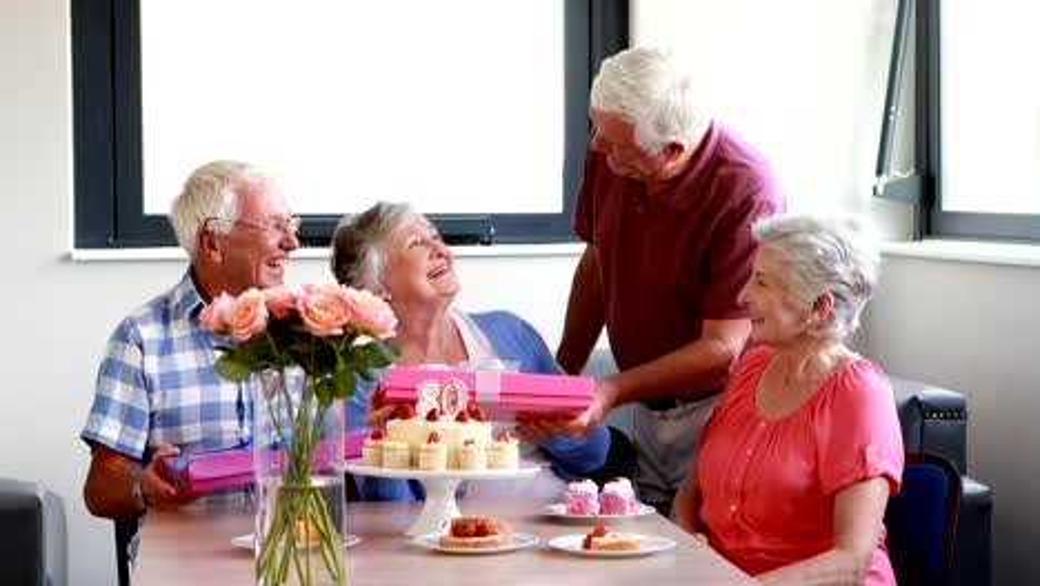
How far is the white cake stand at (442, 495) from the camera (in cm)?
302.9
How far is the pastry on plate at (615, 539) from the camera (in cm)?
285.0
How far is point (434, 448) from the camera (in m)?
2.99
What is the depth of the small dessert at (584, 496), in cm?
314.3
